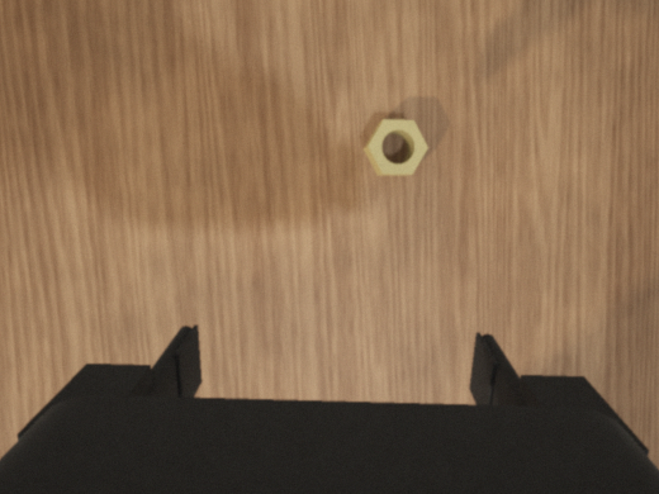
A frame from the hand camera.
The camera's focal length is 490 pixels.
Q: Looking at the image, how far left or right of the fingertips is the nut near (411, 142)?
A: 1.4 in right
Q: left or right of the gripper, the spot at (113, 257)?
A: left
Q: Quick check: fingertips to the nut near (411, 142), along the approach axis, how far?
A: 4.9 in
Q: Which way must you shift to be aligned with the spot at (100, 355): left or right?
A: left
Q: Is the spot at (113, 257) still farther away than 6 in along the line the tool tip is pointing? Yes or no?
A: no
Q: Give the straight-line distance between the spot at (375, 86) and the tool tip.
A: 6.2 in
